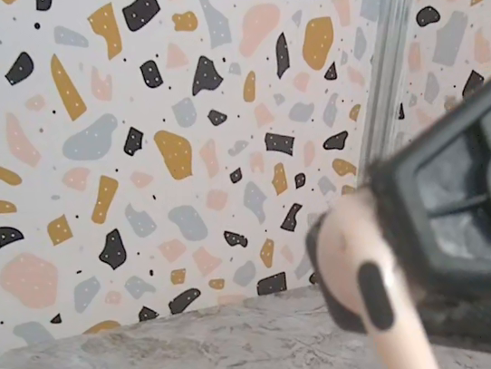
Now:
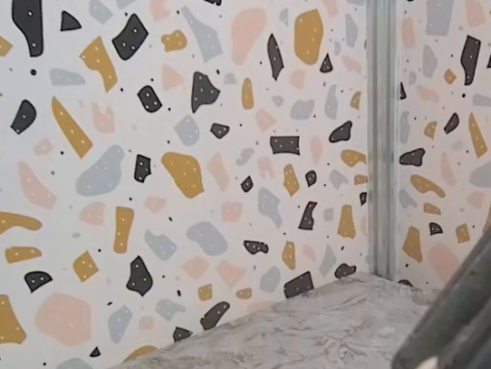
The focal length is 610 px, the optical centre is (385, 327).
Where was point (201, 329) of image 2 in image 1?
[168, 313]
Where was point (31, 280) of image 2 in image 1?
[1, 235]
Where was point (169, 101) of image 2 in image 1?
[171, 79]
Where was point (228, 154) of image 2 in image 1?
[222, 143]
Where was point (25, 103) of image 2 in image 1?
[24, 56]
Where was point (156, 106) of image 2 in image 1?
[157, 82]
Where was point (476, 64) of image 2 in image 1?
hidden
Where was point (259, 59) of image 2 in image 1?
[266, 55]
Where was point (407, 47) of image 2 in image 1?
[412, 70]
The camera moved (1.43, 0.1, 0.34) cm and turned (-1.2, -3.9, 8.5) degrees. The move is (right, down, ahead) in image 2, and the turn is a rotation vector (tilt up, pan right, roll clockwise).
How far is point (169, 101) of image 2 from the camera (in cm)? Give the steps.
Same point in image 1: (171, 79)
Lens distortion: small, but non-square pixels can throw off triangulation
Depth by eye: about 69.7 cm
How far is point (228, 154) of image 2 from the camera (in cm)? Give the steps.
Same point in image 1: (222, 143)
Lens distortion: small, but non-square pixels can throw off triangulation
Depth by eye: about 77.2 cm
